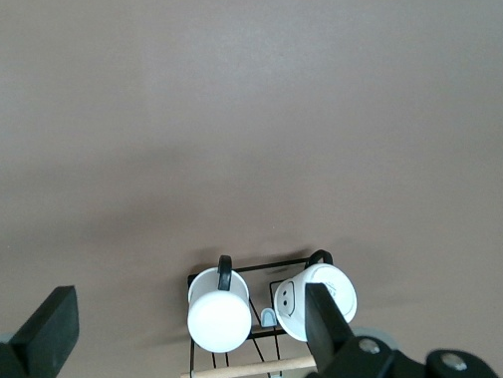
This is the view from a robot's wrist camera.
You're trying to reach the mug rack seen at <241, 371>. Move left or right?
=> right
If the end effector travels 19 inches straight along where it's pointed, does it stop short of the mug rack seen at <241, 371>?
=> No
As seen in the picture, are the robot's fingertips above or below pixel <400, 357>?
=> Above
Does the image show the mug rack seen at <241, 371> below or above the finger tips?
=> Below
